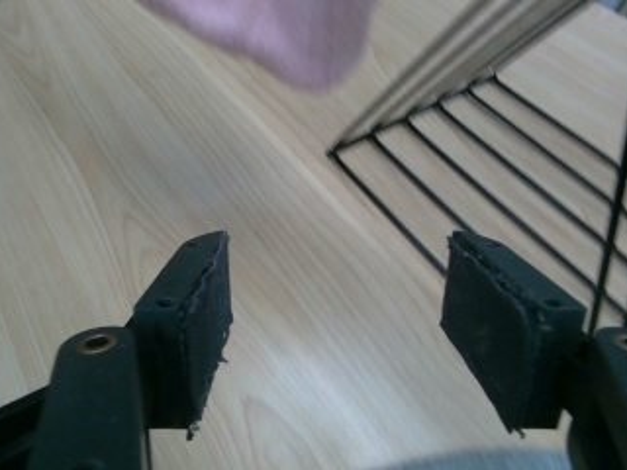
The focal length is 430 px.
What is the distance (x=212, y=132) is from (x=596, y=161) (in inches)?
10.26

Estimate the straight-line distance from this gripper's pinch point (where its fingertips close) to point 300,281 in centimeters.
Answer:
11.7

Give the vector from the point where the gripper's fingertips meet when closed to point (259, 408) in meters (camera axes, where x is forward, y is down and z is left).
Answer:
(0.078, 0.071, 0.030)

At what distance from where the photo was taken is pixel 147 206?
24.8 cm

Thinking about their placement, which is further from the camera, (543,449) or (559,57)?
(559,57)

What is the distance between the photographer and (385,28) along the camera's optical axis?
36.9 centimetres

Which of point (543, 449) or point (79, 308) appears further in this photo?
point (79, 308)

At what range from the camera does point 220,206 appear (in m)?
0.252

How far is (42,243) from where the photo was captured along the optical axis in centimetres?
23.0

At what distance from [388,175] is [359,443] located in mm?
159

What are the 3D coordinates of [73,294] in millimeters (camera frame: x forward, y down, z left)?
(215, 31, 123)

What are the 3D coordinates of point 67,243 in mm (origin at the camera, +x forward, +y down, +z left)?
(231, 5, 136)

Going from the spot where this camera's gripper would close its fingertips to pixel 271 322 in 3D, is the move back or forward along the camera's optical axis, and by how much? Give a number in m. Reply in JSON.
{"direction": "forward", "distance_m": 0.101}

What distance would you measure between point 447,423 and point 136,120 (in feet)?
0.865

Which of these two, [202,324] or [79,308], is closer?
[202,324]

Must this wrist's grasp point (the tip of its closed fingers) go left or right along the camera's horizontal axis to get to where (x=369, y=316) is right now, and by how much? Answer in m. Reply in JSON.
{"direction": "right", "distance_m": 0.022}

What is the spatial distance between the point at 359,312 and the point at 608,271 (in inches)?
5.44

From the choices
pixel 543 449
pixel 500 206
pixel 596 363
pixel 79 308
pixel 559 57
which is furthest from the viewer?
pixel 559 57

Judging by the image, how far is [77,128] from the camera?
28.1cm

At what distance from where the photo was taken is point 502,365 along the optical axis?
7.5 centimetres

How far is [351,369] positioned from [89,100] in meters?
0.257

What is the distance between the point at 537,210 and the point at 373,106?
13.1 cm

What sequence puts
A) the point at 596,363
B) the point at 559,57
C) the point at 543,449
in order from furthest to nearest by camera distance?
the point at 559,57 > the point at 543,449 > the point at 596,363

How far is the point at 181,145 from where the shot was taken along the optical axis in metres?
0.278

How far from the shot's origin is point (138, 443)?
48 millimetres

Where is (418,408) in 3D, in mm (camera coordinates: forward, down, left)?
(195, 79, -48)

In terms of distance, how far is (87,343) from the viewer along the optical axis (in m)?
0.064
